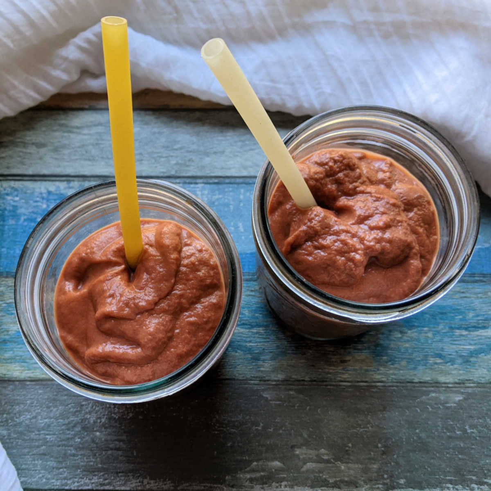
farther of the glass jar at (x=419, y=163) and the cream colored straw at (x=255, y=118): the glass jar
depth at the yellow straw at (x=122, y=132): 28 centimeters
camera proximity point (x=140, y=272) vs point (x=83, y=73): point (x=140, y=272)
straight-line distance the yellow straw at (x=122, y=132) to the cream colored straw at (x=255, y=118): 6 centimeters
point-to-point distance the glass jar at (x=419, y=163)–point (x=83, y=73): 20 centimeters
greater camera distance (point (x=418, y=278), point (x=221, y=126)): point (x=221, y=126)
